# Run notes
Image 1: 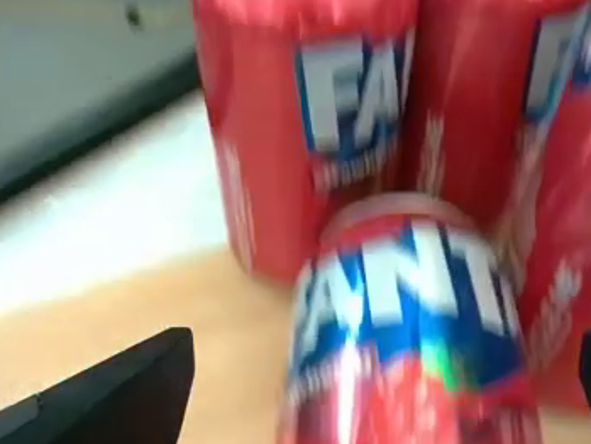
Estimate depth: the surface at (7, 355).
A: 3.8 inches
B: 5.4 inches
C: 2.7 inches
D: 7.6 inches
D
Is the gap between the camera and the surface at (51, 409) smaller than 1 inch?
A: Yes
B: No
B
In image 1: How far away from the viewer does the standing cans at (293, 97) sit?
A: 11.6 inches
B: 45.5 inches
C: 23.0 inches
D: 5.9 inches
D
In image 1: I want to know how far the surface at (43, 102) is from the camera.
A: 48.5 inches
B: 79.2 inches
B
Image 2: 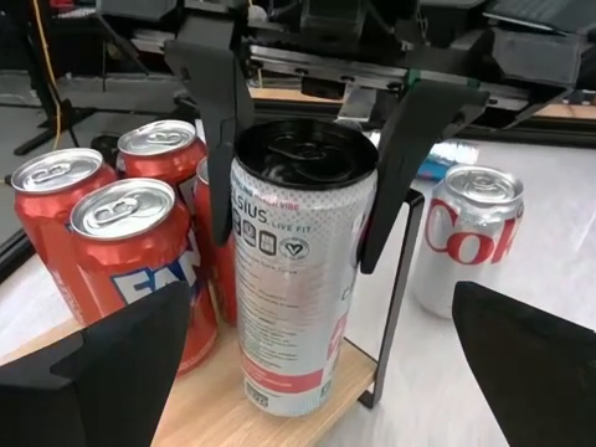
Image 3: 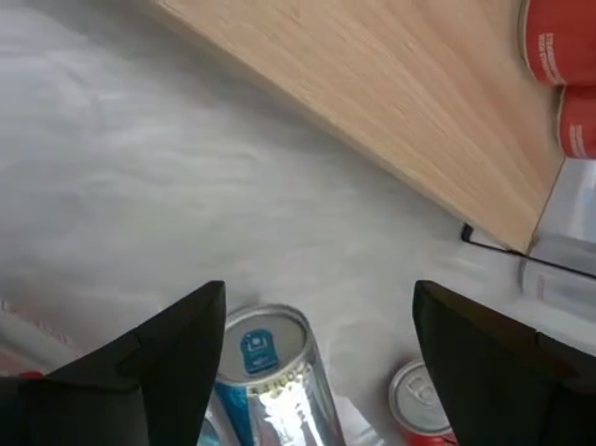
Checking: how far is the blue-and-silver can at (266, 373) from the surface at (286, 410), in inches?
0.7 inches
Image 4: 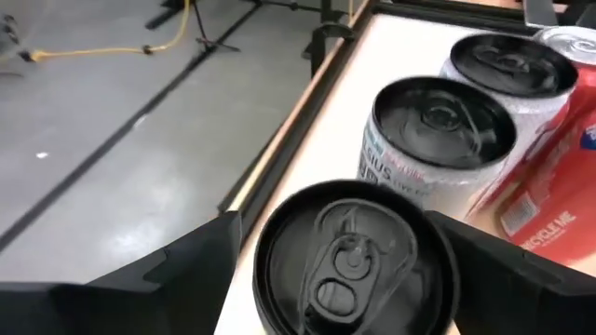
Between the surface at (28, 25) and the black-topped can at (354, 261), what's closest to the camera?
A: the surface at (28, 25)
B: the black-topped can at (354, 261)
B
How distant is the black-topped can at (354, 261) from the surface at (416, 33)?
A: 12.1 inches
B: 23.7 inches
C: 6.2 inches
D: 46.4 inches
B
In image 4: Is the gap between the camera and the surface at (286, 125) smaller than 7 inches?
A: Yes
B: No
B
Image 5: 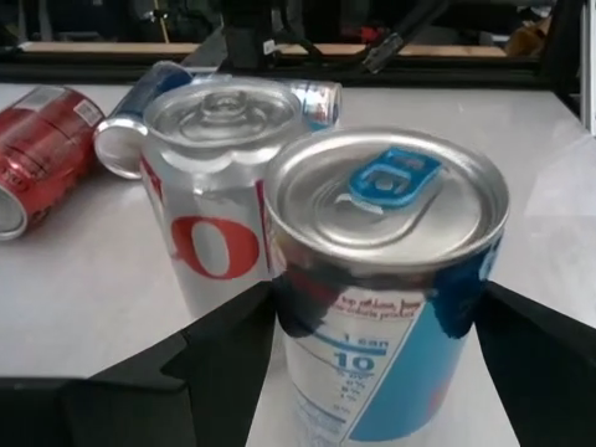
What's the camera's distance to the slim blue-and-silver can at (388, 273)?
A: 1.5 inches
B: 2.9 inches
B
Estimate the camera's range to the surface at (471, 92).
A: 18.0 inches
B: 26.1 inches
A
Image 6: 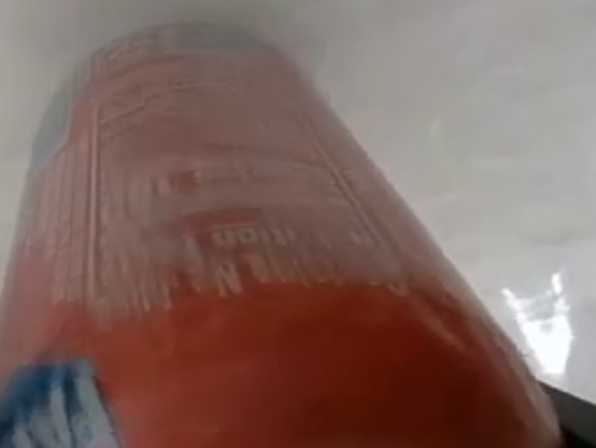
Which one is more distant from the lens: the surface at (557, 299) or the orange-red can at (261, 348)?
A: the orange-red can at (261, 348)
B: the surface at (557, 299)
B
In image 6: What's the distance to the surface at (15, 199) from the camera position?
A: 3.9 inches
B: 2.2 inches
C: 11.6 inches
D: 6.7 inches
D
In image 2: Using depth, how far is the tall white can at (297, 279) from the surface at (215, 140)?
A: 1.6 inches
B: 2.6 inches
B
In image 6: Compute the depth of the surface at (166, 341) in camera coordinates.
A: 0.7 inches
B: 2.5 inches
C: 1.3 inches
B
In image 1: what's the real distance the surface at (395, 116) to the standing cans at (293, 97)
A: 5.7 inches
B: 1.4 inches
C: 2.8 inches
B
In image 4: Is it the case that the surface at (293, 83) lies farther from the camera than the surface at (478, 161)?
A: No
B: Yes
B
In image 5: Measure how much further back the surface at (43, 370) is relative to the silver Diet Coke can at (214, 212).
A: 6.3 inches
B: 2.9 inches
B
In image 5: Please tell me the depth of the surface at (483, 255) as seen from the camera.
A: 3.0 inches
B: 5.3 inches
A
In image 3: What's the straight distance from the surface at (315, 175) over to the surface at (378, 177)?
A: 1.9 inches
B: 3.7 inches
A
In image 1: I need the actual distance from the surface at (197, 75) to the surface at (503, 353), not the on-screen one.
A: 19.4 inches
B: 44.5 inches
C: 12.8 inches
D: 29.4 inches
C
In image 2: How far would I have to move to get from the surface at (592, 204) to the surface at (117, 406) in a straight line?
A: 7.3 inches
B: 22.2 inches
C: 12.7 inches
B
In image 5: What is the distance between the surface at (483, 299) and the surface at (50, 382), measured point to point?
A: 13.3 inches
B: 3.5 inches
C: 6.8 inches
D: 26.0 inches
B
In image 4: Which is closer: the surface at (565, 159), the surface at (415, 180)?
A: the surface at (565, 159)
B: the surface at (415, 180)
B
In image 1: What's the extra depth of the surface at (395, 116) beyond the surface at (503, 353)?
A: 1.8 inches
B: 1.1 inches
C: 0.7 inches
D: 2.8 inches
A
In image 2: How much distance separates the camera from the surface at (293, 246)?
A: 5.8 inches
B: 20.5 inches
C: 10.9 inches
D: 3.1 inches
A
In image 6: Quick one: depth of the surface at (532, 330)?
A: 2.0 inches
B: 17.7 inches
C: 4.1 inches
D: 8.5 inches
D
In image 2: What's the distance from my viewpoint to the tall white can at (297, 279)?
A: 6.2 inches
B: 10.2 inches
A
